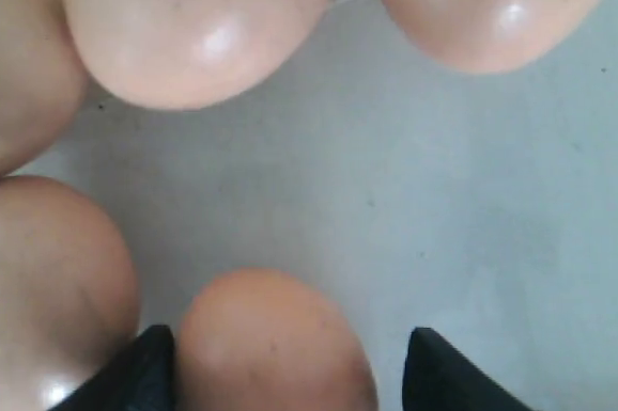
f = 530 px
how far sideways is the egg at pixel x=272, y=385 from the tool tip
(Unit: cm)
left by 0.4 centimetres
